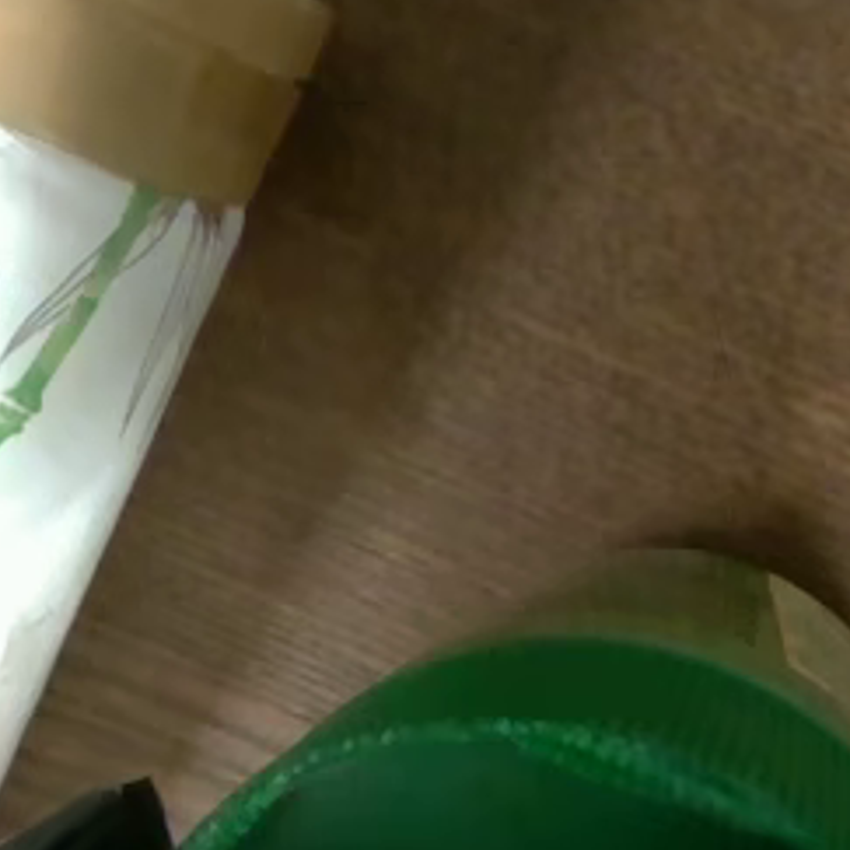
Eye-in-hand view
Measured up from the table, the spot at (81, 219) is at 4.0 cm.
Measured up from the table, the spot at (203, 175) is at 3.1 cm.
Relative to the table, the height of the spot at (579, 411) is 0.0 cm.
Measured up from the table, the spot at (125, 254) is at 3.6 cm.
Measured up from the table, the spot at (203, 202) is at 2.9 cm.
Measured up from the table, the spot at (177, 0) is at 4.0 cm.
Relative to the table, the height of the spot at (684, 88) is 0.0 cm.
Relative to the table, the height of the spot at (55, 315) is 3.8 cm.
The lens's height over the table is 15.4 cm.
